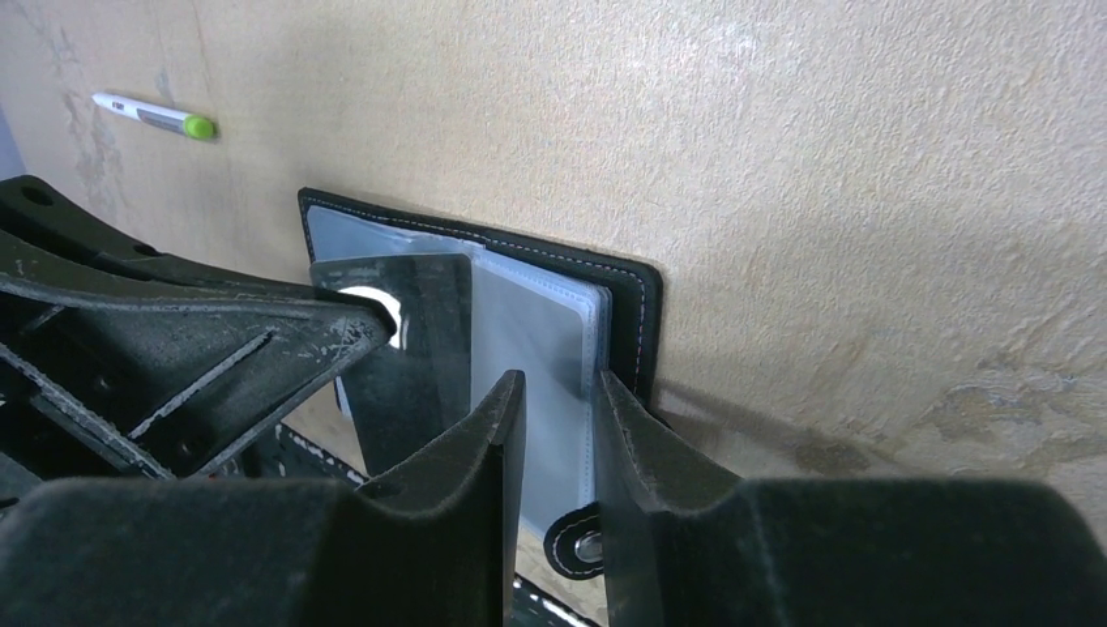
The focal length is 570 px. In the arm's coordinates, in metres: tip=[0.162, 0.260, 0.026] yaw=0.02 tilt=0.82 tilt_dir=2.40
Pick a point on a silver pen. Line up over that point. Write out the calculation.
Silver pen: pixel (150, 115)
Going straight down, the gripper lands at: (572, 372)
Gap right in the image ≈ -0.251 m
Gap up in the image ≈ 0.064 m
Image right, in the arm's axes = (cos(yaw), sin(yaw)) = (cos(0.02), sin(0.02)) = (1.000, 0.020)
Image up, in the arm's axes = (-sin(yaw), cos(yaw)) = (-0.020, 1.000)
Move = gap right * image right + gap up * image up = -0.251 * (1.000, 0.020) + 0.064 * (-0.020, 1.000) = (-0.252, 0.059) m
Target = tip + move = (0.162, 0.260) + (-0.252, 0.059) = (-0.090, 0.319) m
Distance to move = sqrt((-0.252)^2 + 0.059^2) = 0.259 m
Already lined up (within 0.02 m)? 0.259 >= 0.02, so no
